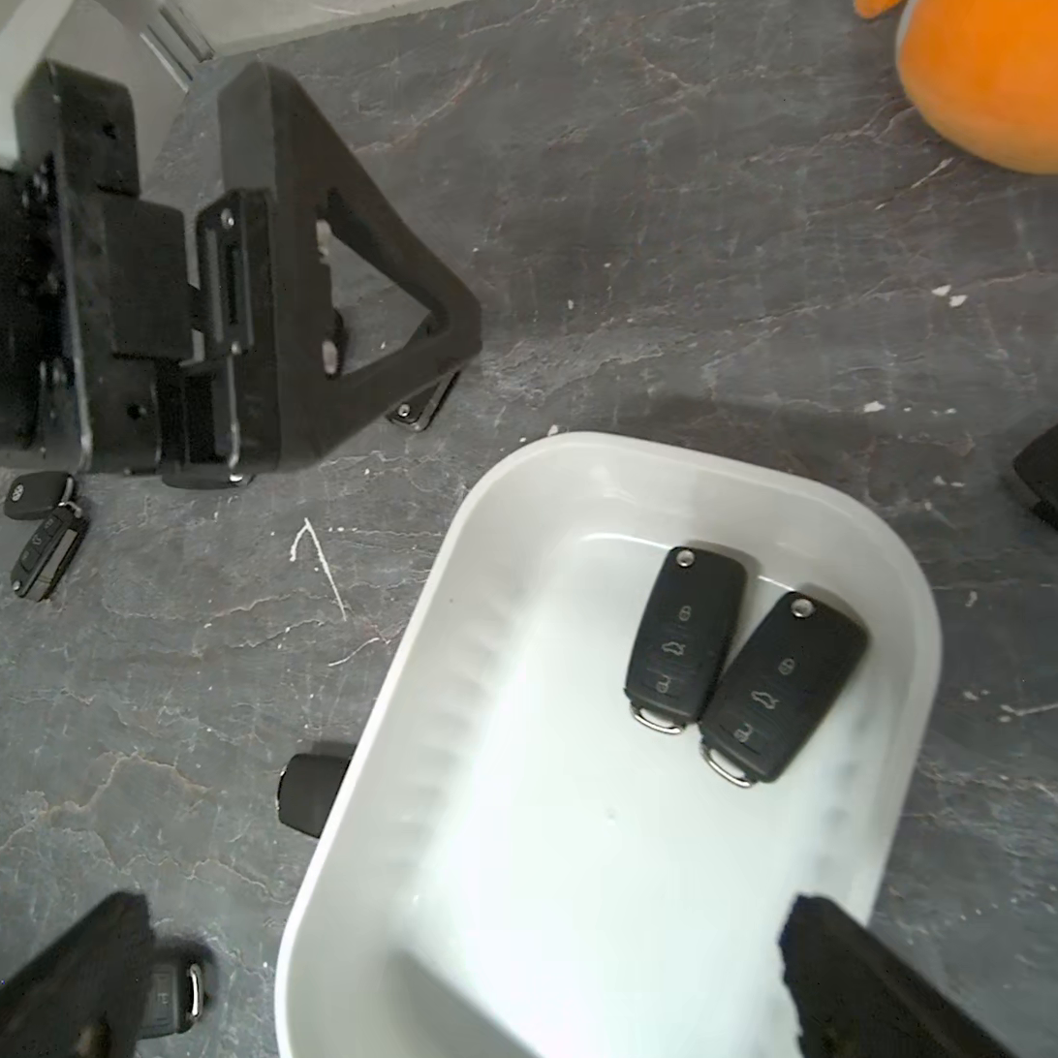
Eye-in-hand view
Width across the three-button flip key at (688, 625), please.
0.034 meters
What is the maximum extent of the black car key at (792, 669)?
0.069 meters
